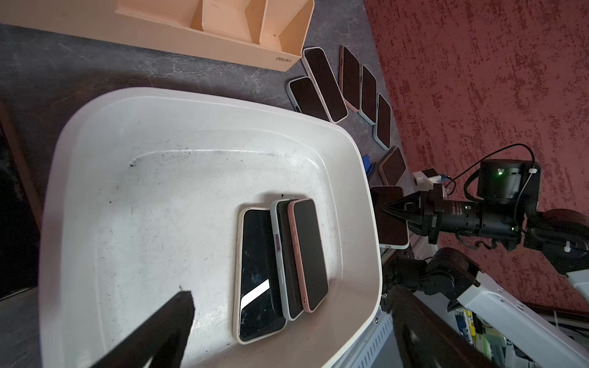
To point the jaws dead-on at the white case near x=307, y=68, how much should they move horizontally and vertically in the gripper frame?
Options: 31 mm to the left, then 93 mm down | 31 mm to the right, then 93 mm up | 31 mm to the right, then 93 mm down | 31 mm to the left, then 93 mm up
Answer: 31 mm to the right, then 93 mm up
How far is the pink-cased phone near x=317, y=272 in front of your fingers, counting only the gripper's forward direction?
Options: 325 mm | 231 mm | 164 mm
Answer: 164 mm
How far forward must the end effector still travel before its fingertips draw level with the white case near x=307, y=68?
Options: 745 mm | 216 mm | 116 mm | 401 mm
Answer: 401 mm
You're trying to reach the pink-cased phone near x=317, y=272. Move left or right?
Options: left | right
Answer: right
